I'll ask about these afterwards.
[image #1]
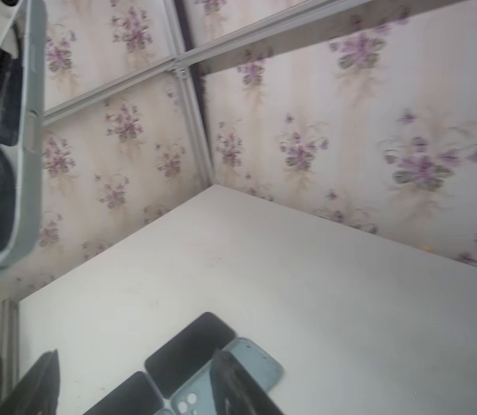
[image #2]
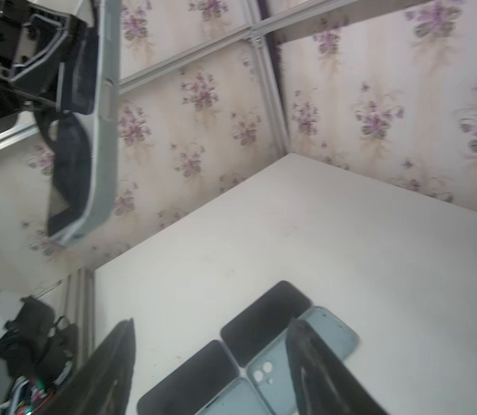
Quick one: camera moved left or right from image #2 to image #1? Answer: Right.
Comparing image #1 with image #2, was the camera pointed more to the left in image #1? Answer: No.
